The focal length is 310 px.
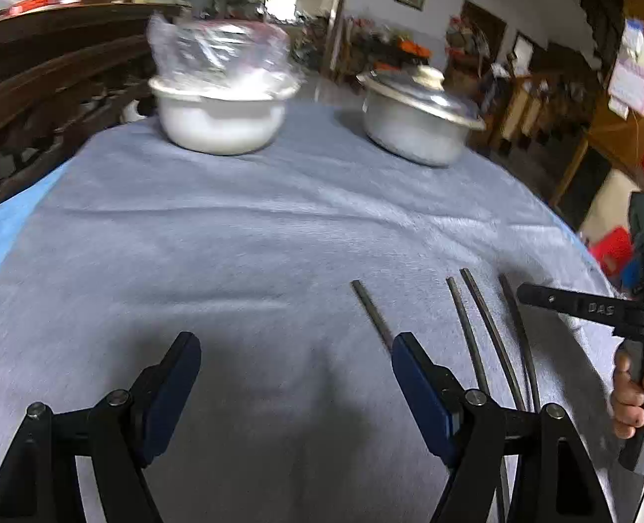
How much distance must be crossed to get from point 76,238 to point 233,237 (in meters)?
0.137

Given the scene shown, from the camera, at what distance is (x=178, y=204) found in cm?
24.9

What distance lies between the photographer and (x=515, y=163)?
2.435m

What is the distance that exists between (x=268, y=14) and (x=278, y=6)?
21.3 centimetres

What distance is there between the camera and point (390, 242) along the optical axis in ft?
0.914

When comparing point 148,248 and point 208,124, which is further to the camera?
point 208,124

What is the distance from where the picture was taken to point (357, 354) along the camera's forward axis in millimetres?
187

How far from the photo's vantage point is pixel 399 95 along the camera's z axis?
36.8cm

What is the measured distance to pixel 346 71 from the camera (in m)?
3.698

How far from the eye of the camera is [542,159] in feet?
7.597

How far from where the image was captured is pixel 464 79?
3.738m

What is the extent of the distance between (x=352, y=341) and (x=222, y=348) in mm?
83

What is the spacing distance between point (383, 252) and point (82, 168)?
338 mm

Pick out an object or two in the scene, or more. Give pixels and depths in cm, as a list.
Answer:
- lidded metal pot [418,124]: 38.8 cm
- grey tablecloth [194,238]: 22.3 cm

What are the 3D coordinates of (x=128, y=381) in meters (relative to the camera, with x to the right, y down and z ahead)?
(-0.105, 0.067, 0.134)

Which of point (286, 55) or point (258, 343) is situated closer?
point (258, 343)

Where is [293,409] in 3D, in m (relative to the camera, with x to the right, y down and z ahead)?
(-0.014, 0.081, 0.152)

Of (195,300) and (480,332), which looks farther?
(480,332)
